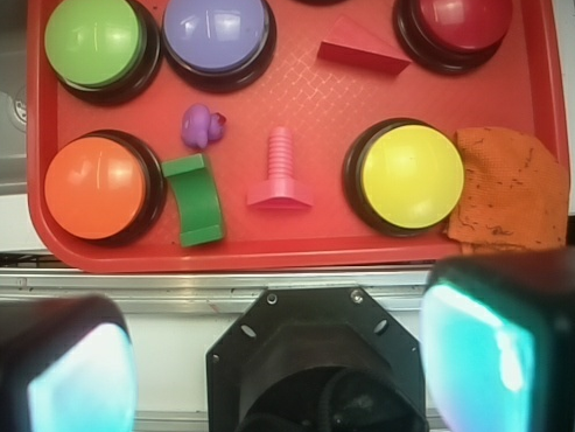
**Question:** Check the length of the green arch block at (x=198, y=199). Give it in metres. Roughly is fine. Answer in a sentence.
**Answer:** The length of the green arch block at (x=198, y=199) is about 0.06 metres.

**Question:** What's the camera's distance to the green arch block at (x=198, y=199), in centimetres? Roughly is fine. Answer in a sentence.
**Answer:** The green arch block at (x=198, y=199) is at a depth of 28 centimetres.

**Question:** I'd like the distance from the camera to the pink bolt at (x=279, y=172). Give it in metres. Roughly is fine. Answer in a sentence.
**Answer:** Measured from the camera, the pink bolt at (x=279, y=172) is 0.28 metres away.

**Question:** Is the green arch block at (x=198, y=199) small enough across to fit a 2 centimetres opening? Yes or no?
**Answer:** No

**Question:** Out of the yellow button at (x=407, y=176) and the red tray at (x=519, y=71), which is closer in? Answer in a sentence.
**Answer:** Looking at the yellow button at (x=407, y=176) and the red tray at (x=519, y=71), the camera sits closer to the yellow button.

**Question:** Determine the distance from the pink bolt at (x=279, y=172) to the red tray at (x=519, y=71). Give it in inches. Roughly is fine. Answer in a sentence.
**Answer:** In the real scene, the pink bolt at (x=279, y=172) and the red tray at (x=519, y=71) are separated by 9 inches, point to point.

